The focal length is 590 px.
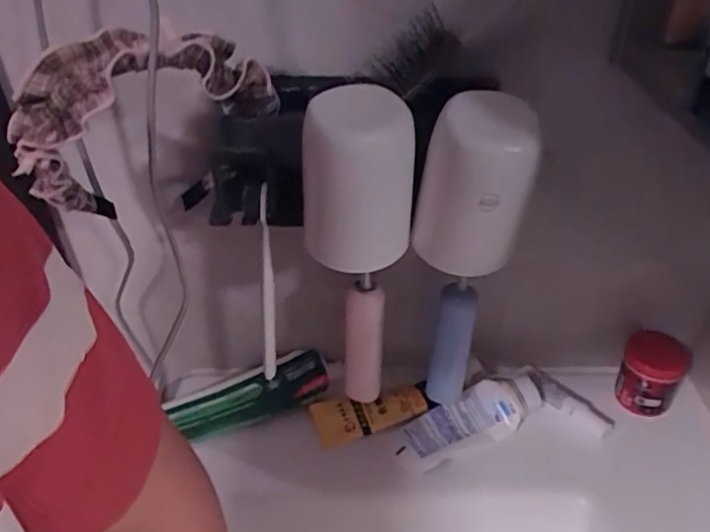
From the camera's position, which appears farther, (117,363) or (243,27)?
(243,27)

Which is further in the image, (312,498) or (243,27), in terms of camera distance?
(312,498)

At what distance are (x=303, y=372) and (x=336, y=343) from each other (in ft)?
0.147

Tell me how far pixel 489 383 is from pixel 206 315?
27.9 centimetres

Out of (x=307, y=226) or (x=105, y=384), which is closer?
(x=105, y=384)

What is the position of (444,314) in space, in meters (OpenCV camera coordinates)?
(0.072, 0.039, 0.471)

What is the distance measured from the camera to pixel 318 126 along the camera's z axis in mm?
318

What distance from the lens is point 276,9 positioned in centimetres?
40.2

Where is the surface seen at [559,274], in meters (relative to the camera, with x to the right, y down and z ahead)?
(0.177, 0.007, 0.508)

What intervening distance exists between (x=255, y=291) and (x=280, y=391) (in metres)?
0.101

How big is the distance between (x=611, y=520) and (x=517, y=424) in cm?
10.4

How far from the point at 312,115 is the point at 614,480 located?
0.392 m

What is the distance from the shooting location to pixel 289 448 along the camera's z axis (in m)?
0.531

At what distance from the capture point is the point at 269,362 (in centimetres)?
49.3

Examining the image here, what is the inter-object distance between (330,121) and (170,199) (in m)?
0.223

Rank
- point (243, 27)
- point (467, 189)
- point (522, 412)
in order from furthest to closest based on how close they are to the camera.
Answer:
point (522, 412), point (243, 27), point (467, 189)

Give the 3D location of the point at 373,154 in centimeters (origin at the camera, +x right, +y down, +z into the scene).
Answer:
(0.9, -5.5, 28.6)

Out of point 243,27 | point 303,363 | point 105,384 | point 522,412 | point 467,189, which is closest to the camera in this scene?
point 105,384

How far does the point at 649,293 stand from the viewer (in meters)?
0.523

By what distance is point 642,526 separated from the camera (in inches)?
18.15

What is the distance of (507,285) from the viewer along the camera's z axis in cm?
52.9

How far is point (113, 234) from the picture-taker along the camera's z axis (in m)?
0.456

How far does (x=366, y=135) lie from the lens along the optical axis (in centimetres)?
28.1
